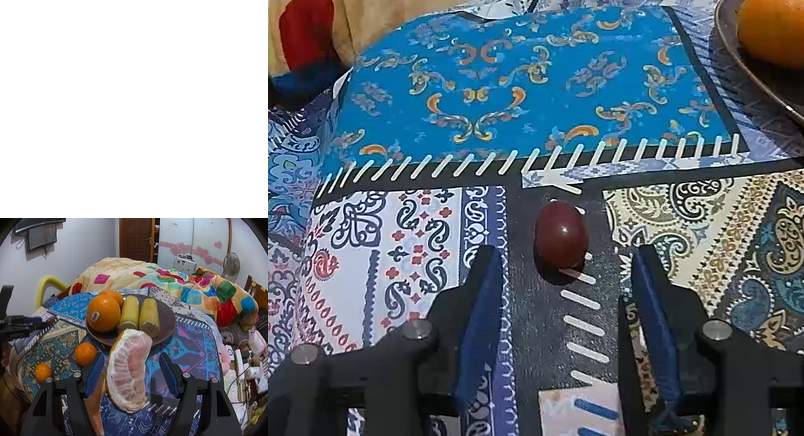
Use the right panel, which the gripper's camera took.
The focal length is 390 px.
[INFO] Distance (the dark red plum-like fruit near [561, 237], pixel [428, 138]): 8.8 cm.
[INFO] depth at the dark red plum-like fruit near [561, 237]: 13.7 cm.
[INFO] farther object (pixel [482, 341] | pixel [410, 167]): Pixel [410, 167].
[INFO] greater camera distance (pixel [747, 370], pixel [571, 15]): Pixel [571, 15].
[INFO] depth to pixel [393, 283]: 14.2 cm.
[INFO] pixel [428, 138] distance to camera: 18.2 cm.
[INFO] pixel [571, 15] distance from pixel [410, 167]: 14.2 cm.
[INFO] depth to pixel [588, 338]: 13.0 cm.
